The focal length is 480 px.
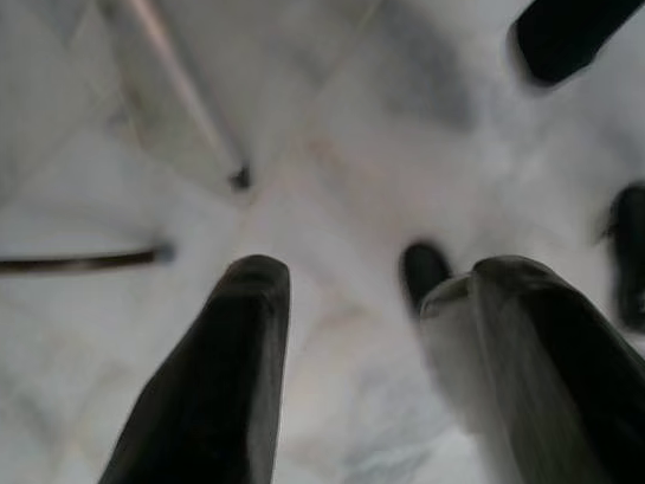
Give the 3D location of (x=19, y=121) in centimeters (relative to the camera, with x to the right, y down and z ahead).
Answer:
(-46.0, -18.4, 75.6)

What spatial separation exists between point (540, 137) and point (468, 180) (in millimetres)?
103

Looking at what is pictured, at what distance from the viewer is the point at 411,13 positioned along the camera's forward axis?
1.960 ft

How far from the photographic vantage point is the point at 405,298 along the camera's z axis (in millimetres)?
640

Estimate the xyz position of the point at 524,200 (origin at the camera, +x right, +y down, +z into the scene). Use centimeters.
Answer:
(25.9, -5.3, 60.5)

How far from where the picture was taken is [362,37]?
60.9 centimetres

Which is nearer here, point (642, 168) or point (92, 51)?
point (642, 168)

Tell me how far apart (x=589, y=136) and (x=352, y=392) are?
45.6cm

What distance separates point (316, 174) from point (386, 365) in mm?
274

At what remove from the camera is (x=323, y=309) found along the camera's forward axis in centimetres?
65.7

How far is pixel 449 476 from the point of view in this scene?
0.665 meters

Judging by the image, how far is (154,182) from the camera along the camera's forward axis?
0.671m

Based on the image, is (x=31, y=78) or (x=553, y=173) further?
(x=31, y=78)

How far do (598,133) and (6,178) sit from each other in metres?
0.865

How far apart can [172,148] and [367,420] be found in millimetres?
458

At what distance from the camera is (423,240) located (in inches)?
24.75

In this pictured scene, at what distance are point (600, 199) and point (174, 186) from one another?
21.92 inches

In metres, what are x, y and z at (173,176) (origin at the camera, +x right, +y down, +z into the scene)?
(-0.201, -0.088, 0.662)

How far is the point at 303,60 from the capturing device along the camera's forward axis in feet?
2.036

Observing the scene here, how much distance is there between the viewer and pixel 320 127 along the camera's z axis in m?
0.628
